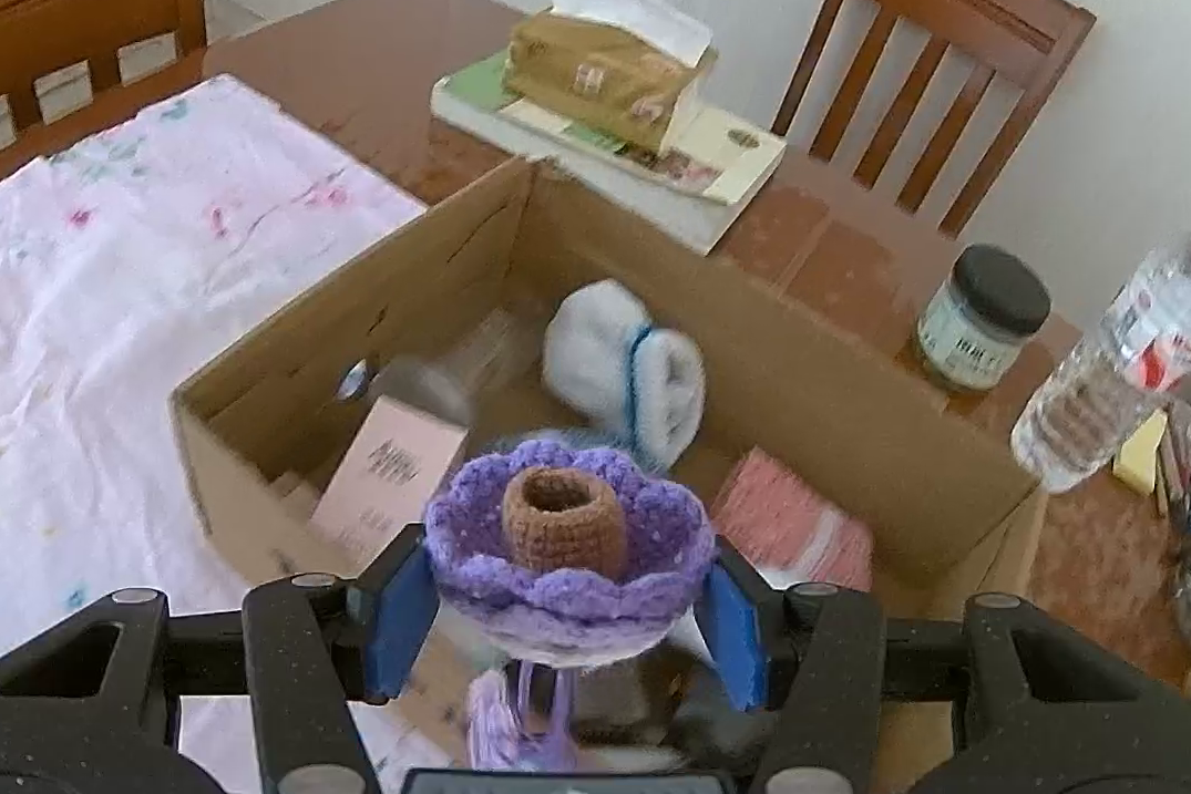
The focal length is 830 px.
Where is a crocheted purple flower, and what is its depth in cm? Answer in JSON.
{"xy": [570, 540], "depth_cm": 12.2}
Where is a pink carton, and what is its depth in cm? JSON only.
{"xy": [398, 474], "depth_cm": 30.9}
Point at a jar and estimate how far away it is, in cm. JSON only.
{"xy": [985, 319], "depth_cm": 46.6}
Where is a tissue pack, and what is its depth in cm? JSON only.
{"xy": [608, 64], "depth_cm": 54.2}
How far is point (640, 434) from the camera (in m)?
0.39
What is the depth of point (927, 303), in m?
0.57
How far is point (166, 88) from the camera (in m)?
0.55
